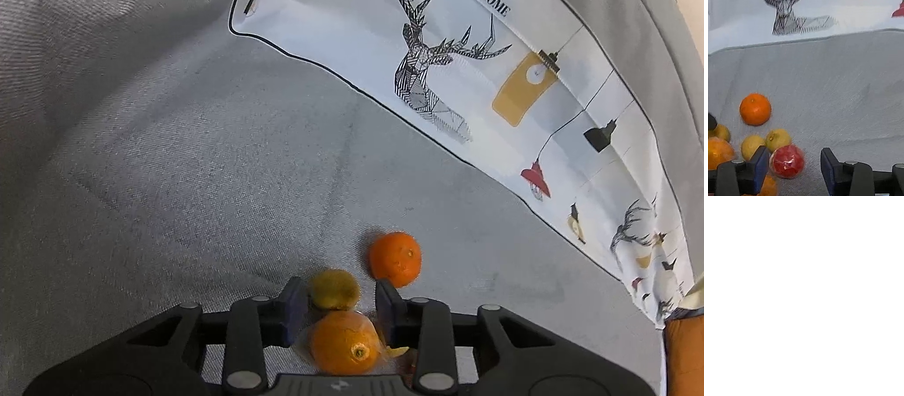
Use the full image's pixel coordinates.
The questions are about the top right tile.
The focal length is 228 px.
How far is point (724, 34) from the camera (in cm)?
45.9
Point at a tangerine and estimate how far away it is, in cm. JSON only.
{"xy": [756, 109], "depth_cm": 25.4}
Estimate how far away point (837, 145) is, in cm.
22.8
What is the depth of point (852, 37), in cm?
36.2
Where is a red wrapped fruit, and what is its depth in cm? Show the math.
Location: (787, 161)
Endpoints: (773, 171), (802, 152)
Size in the image = √((802 - 773)² + (171 - 152)²) = 35 px
True size ≈ 3.3 cm
Distance from the camera = focal length × true size / size in the image = 228 × 3.3 / 35 = 21.5 cm
